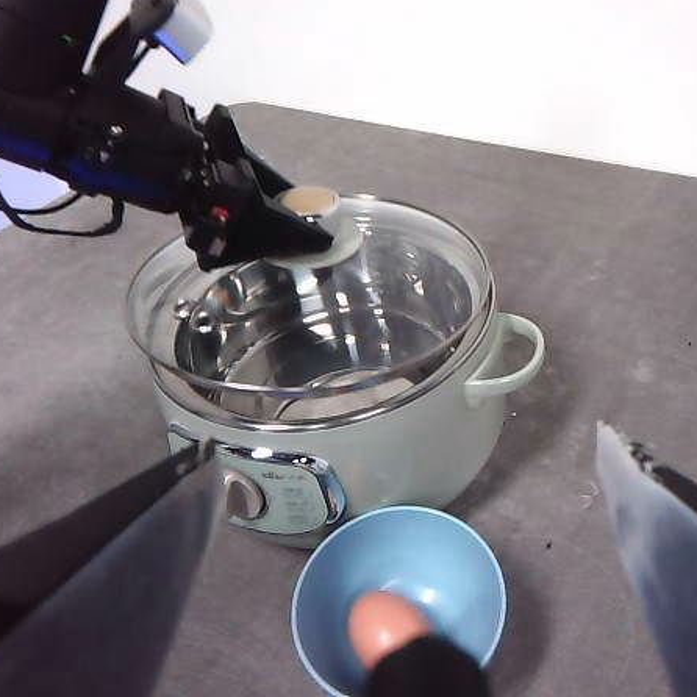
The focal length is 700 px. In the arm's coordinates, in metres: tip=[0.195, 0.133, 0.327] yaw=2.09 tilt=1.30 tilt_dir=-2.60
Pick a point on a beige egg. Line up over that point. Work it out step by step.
Beige egg: at (386, 622)
Spot straight below the gripper: below the picture
Gap right in the picture ≈ -0.029 m
Gap up in the picture ≈ 0.127 m
Picture right, in the arm's axes = (cos(yaw), sin(yaw)) = (cos(2.09), sin(2.09)) = (-0.496, 0.868)
Picture up, in the arm's axes = (-sin(yaw), cos(yaw)) = (-0.868, -0.496)
Move = gap right * picture right + gap up * picture up = -0.029 * (-0.496, 0.868) + 0.127 * (-0.868, -0.496) = (-0.096, -0.088) m
Target = tip + move = (0.195, 0.133) + (-0.096, -0.088) = (0.099, 0.045) m
Length of the move = sqrt((-0.096)^2 + (-0.088)^2) = 0.130 m
Lined up to begin with (within 0.02 m)? 0.130 >= 0.02, so no
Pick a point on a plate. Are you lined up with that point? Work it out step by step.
Plate: at (321, 597)
Spot straight below the gripper: below the picture
Gap right in the picture ≈ -0.069 m
Gap up in the picture ≈ 0.144 m
Picture right, in the arm's axes = (cos(yaw), sin(yaw)) = (cos(2.09), sin(2.09)) = (-0.496, 0.868)
Picture up, in the arm's axes = (-sin(yaw), cos(yaw)) = (-0.868, -0.496)
Move = gap right * picture right + gap up * picture up = -0.069 * (-0.496, 0.868) + 0.144 * (-0.868, -0.496) = (-0.091, -0.131) m
Target = tip + move = (0.195, 0.133) + (-0.091, -0.131) = (0.104, 0.002) m
Length of the move = sqrt((-0.091)^2 + (-0.131)^2) = 0.160 m
Lined up (within 0.02 m)? 0.160 >= 0.02, so no
